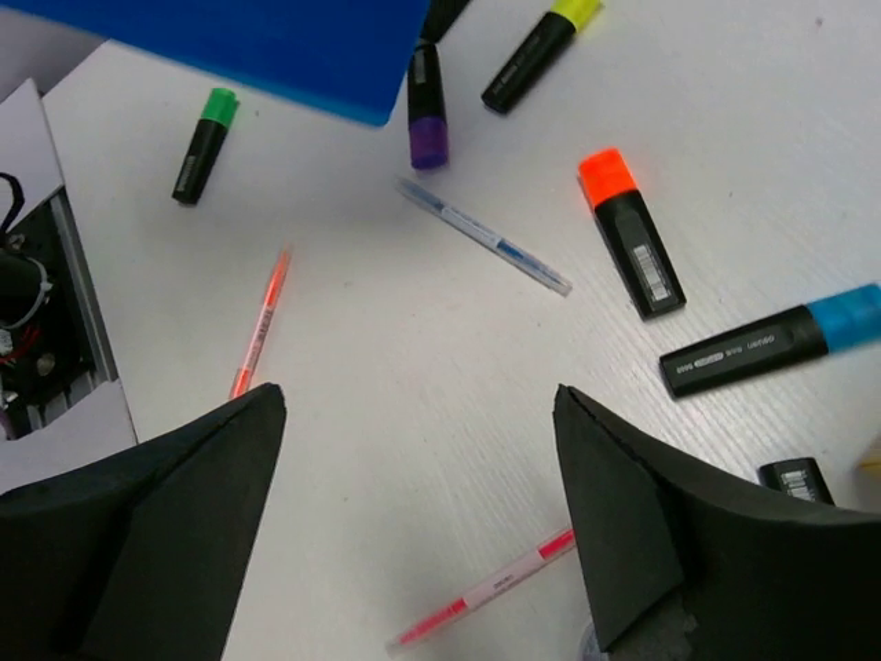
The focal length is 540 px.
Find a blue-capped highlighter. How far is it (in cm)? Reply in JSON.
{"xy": [833, 324], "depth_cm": 25.4}
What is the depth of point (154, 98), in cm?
52.6
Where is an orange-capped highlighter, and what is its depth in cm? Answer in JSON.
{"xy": [625, 221], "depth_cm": 30.5}
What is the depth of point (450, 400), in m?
0.33
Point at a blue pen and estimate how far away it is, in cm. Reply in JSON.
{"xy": [475, 230], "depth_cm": 35.2}
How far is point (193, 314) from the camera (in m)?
0.42
